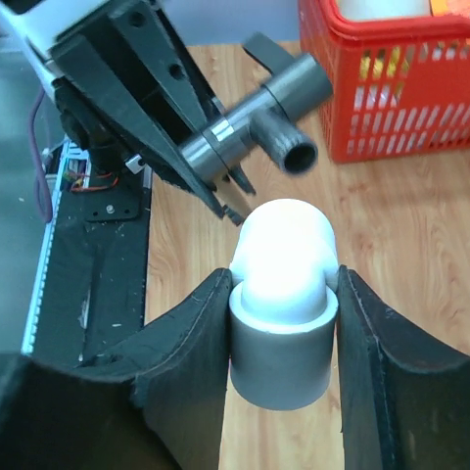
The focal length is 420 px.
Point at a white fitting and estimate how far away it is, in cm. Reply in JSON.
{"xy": [285, 261], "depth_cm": 12.7}
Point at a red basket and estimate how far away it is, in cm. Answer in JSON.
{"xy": [452, 82], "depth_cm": 47.3}
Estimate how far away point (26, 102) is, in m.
0.642
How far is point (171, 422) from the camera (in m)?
0.068
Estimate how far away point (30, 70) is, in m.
0.678
